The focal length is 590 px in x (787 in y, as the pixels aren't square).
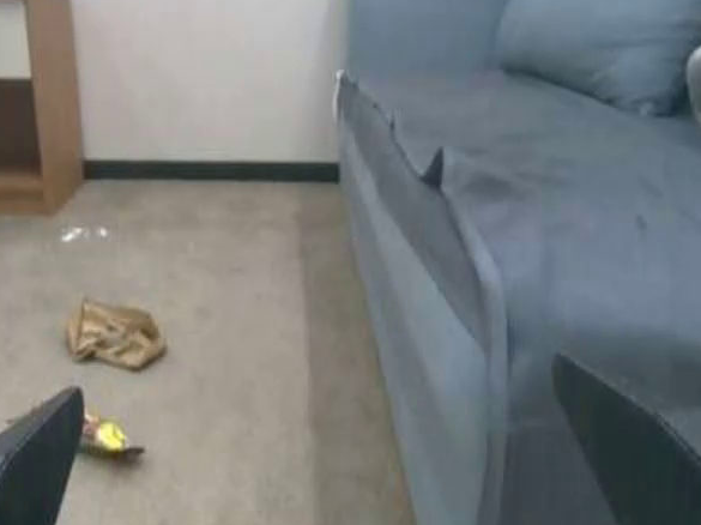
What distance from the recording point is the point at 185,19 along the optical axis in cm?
177.9

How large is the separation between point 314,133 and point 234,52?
1.027 feet

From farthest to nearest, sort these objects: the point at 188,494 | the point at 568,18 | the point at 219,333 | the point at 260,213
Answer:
the point at 260,213
the point at 568,18
the point at 219,333
the point at 188,494

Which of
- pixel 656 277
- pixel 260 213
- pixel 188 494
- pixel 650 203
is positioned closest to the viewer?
pixel 656 277

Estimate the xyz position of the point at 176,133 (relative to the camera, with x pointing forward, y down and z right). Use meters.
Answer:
(1.856, -0.309, -0.558)

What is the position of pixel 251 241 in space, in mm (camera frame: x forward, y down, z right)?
(1477, -39, -254)

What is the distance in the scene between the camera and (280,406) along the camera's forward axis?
0.892 meters

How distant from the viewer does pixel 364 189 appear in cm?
97.9

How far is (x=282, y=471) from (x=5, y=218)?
116.4cm

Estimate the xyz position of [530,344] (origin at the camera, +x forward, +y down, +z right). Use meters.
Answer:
(0.398, 0.041, 0.114)

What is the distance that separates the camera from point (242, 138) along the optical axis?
6.197ft

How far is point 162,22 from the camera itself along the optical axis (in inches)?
69.76

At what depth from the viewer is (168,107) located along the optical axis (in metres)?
1.832

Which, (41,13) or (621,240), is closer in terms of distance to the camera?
(621,240)

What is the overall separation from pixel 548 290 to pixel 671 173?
15.01 inches

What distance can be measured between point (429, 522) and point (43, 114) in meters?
1.381

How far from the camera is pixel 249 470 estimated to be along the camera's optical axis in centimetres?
75.9

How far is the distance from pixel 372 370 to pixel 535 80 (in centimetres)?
67.9

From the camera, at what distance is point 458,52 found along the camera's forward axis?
1.692m

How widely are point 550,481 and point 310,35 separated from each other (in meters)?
1.590

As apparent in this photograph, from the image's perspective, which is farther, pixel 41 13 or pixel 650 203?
pixel 41 13

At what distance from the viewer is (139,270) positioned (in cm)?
127.8

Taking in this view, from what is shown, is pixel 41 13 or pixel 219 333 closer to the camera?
pixel 219 333
